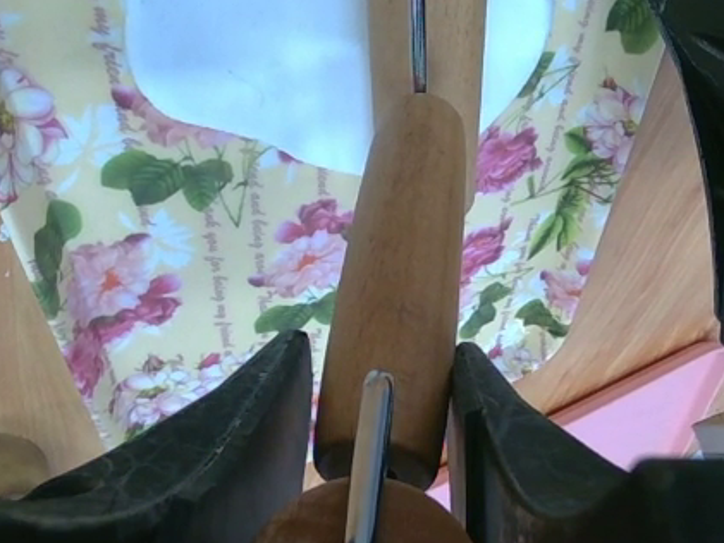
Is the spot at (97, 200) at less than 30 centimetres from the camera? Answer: Yep.
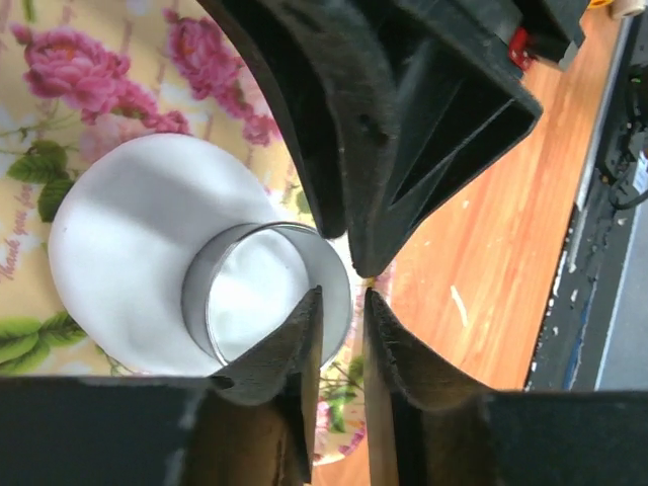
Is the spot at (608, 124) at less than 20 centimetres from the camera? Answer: Nope.
